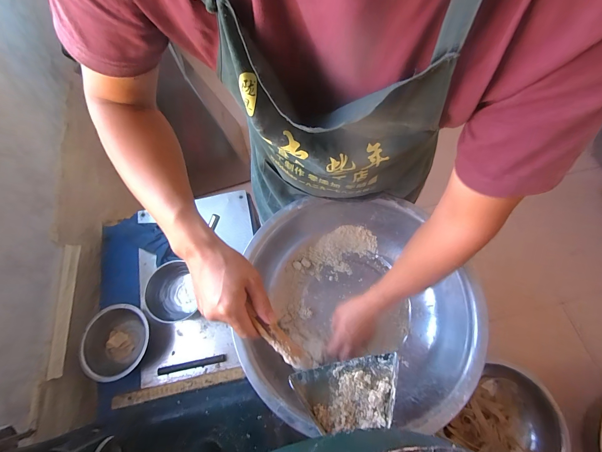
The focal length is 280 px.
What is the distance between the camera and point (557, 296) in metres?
1.354

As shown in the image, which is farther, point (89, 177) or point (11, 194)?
point (89, 177)

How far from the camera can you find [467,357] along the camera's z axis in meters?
0.479

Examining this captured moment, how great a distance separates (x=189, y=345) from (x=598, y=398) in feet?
5.106

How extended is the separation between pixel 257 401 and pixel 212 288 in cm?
53.1

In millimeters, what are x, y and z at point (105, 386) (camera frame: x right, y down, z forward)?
(-527, 432, 758)

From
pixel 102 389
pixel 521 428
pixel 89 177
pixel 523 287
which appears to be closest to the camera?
pixel 102 389

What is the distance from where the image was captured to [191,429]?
0.673 metres

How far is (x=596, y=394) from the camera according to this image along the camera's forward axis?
1111mm

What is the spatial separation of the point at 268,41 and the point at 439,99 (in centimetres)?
15.5

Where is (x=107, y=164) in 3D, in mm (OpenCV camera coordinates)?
(-696, -220, 1014)

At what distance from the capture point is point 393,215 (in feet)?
1.954

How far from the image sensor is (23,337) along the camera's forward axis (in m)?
0.660

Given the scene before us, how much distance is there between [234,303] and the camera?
12.70 inches

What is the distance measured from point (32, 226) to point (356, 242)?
840 millimetres

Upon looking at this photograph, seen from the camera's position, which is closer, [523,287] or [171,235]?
[171,235]

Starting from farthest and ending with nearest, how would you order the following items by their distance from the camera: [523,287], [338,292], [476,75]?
1. [523,287]
2. [338,292]
3. [476,75]

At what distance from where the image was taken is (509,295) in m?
1.440

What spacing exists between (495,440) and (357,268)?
39.05 inches

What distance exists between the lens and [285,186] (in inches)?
23.29

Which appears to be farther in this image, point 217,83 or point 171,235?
point 217,83

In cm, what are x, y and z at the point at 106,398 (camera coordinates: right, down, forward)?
(-51.3, 45.6, 74.3)

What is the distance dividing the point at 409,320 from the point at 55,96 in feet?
4.025
